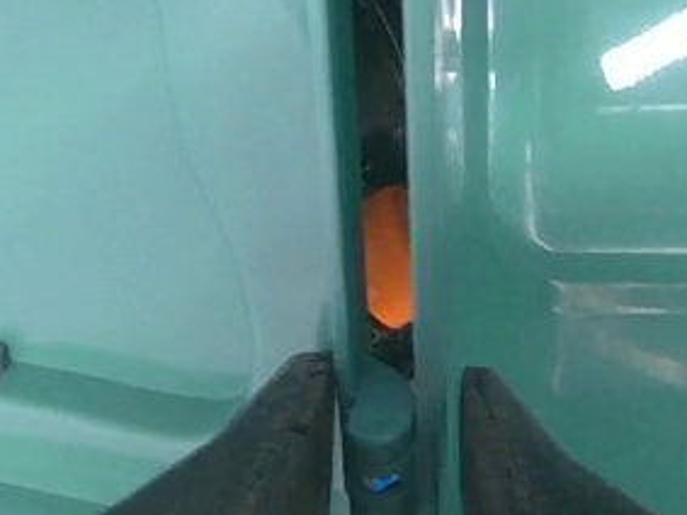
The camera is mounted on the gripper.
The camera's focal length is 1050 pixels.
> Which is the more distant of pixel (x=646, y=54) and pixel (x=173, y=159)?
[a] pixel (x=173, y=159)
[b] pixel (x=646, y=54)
[b] pixel (x=646, y=54)
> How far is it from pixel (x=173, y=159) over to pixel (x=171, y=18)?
2.2 cm
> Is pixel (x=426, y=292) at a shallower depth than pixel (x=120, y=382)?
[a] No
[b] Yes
[b] Yes
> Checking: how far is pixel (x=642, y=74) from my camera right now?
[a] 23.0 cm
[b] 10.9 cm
[a] 23.0 cm
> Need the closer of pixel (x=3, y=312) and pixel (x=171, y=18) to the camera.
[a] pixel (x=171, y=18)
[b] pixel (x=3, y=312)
[a] pixel (x=171, y=18)
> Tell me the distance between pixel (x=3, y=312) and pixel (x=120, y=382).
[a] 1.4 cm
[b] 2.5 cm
[b] 2.5 cm
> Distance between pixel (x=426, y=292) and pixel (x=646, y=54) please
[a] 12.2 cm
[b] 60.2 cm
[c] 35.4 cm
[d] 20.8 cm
[a] 12.2 cm
